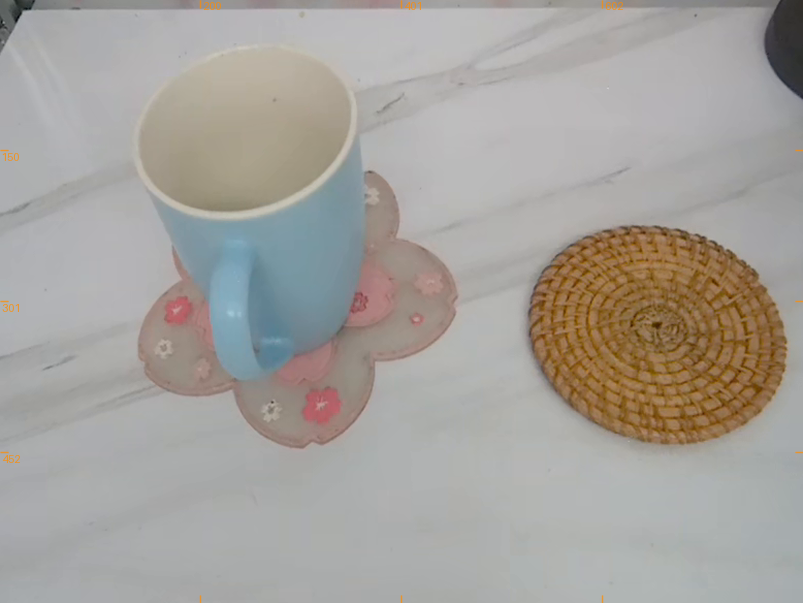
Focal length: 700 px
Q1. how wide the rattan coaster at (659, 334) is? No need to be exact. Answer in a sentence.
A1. The physical width of the rattan coaster at (659, 334) comes out to 109 millimetres.

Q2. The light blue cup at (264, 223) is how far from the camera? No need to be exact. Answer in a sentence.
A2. The picture puts the light blue cup at (264, 223) at a depth of 235 millimetres.

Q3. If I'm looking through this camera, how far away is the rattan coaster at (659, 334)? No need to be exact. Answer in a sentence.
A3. The distance between the lens and the rattan coaster at (659, 334) is 310 millimetres.

